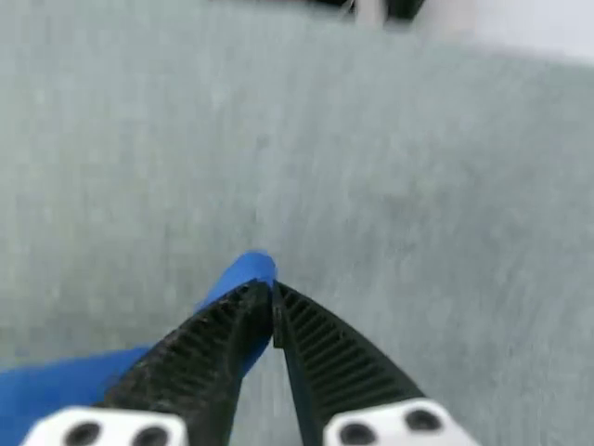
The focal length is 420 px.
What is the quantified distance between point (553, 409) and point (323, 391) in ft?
1.043

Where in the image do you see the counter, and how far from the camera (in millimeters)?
(418, 139), 342 millimeters

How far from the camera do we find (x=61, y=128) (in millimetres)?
315

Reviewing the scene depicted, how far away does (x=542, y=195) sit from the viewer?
341 millimetres

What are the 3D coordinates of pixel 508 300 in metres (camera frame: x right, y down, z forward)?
(0.165, 0.063, 0.323)

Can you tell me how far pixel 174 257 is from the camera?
0.308 m

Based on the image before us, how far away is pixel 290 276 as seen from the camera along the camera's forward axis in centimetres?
31.3

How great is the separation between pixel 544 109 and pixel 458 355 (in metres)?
0.215

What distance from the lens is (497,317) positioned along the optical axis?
32.1cm

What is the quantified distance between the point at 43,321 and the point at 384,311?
0.791 ft

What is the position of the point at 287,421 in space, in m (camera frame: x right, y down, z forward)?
(-0.003, 0.142, 0.296)

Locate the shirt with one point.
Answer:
(249, 269)

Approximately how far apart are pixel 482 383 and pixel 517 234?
117 mm

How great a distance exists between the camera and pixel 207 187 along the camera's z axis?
319 mm

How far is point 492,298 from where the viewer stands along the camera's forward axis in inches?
12.70

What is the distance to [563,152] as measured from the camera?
1.145 ft
